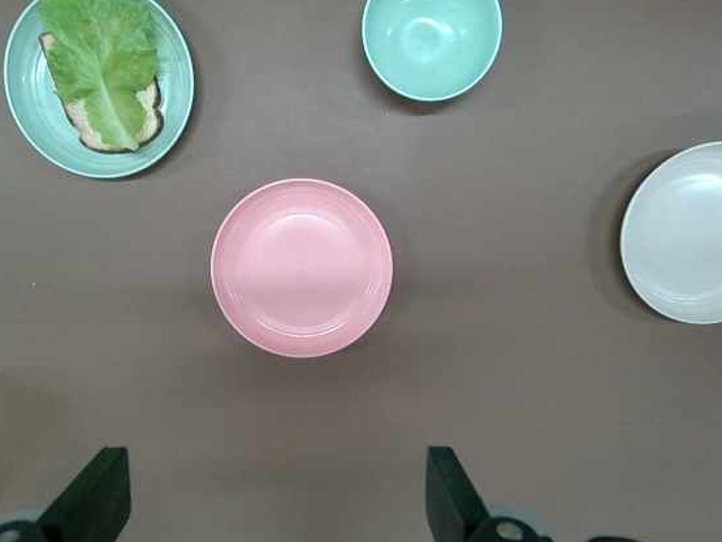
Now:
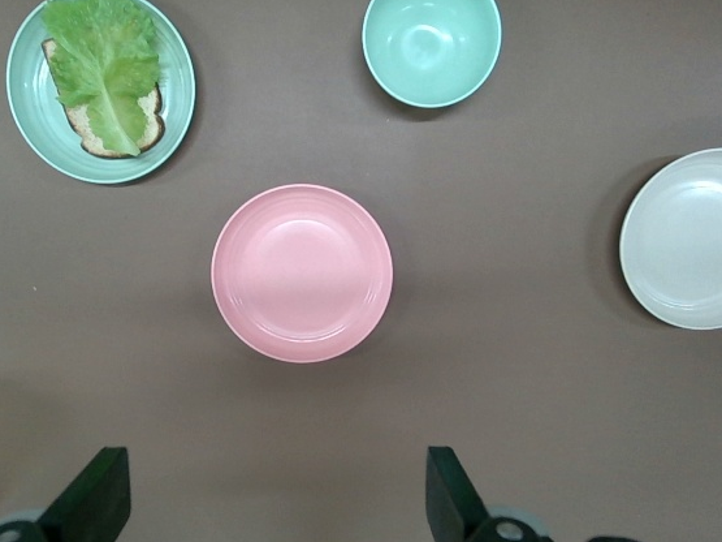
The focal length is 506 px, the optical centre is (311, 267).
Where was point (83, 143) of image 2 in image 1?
[82, 138]
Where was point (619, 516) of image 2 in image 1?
[619, 510]
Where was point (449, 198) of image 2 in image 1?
[449, 192]
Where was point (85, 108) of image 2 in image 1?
[83, 102]
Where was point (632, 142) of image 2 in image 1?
[634, 136]
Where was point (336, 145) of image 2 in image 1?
[335, 139]
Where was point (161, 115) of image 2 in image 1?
[160, 109]
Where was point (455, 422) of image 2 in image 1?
[456, 417]
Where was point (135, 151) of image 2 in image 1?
[134, 146]
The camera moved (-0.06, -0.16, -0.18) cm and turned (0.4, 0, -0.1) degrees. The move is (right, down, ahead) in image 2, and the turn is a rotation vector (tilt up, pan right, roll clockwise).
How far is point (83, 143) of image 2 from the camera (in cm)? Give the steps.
Same point in image 1: (82, 138)
Lens distortion: small
Without the rotation = (82, 138) rotated by (-0.4, 0, 0.1) degrees = (83, 141)
Disparity in y = 141 - 143 = -2 px, too small to triangulate
Estimated depth: about 54.3 cm
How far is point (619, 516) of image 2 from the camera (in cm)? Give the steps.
Same point in image 1: (619, 510)
Lens distortion: small
Without the rotation = (619, 510) rotated by (-0.4, 0, 0.1) degrees = (620, 515)
Disparity in x = 620 - 619 = 1 px, too small to triangulate
Estimated depth: about 61.0 cm
